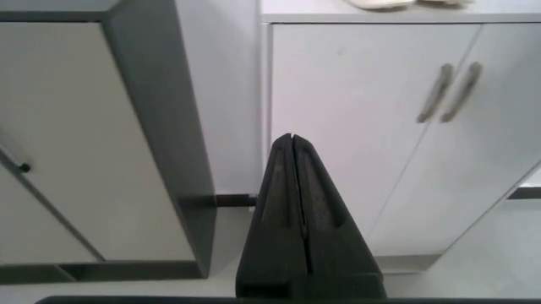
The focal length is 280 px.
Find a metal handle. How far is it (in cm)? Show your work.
Location: (476, 67)
Opposite edges: (446, 122), (479, 63)
Size in pixels = √((479 - 446)² + (122 - 63)²) = 68 px
Physical size ≈ 9.1 cm
Distance = focal length × physical size / size in pixels = 280 × 9.1 / 68 = 37.5 cm
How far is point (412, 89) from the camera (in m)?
0.373
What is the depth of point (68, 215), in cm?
56.1
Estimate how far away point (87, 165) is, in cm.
46.0
